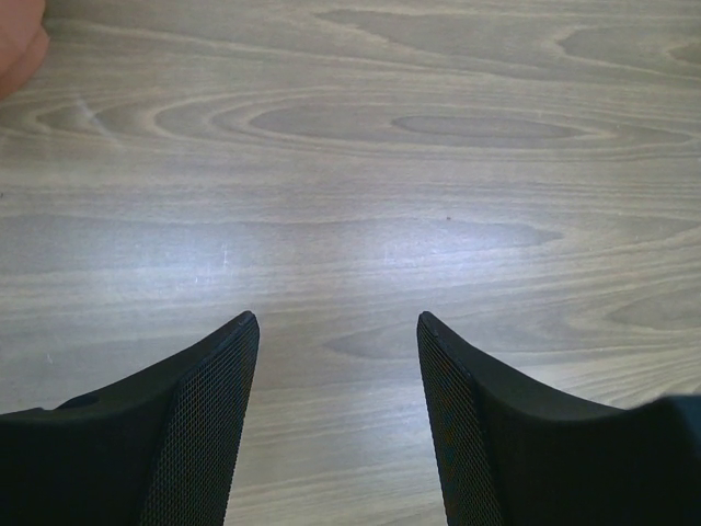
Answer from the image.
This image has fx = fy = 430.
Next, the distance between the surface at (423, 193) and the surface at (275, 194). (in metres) 0.101
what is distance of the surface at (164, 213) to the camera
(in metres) 0.258
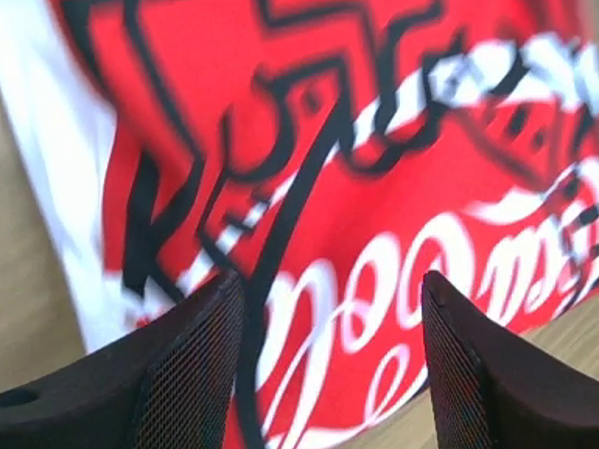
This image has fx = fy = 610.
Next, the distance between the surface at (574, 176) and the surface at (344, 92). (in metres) 0.120
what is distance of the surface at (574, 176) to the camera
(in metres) 0.268
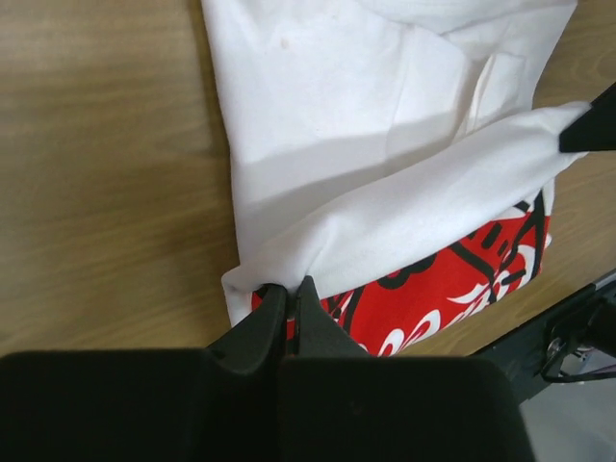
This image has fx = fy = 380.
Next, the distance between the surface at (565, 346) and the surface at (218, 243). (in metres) 0.483
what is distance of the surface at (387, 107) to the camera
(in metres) 0.219
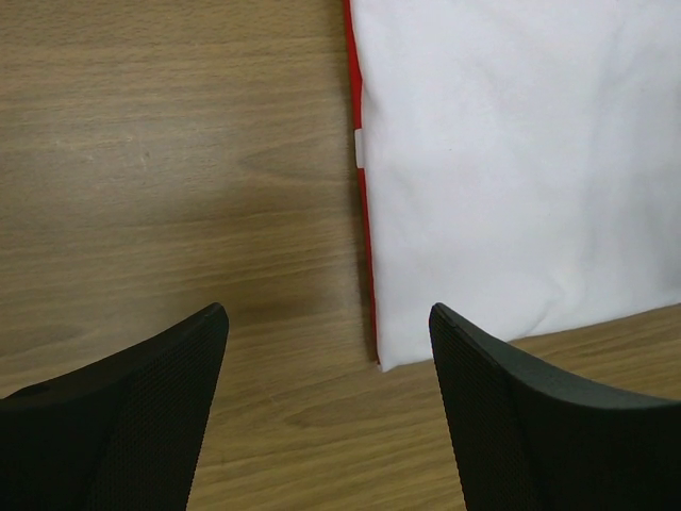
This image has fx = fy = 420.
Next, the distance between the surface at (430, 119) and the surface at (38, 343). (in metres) 0.211
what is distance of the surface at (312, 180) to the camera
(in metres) 0.205
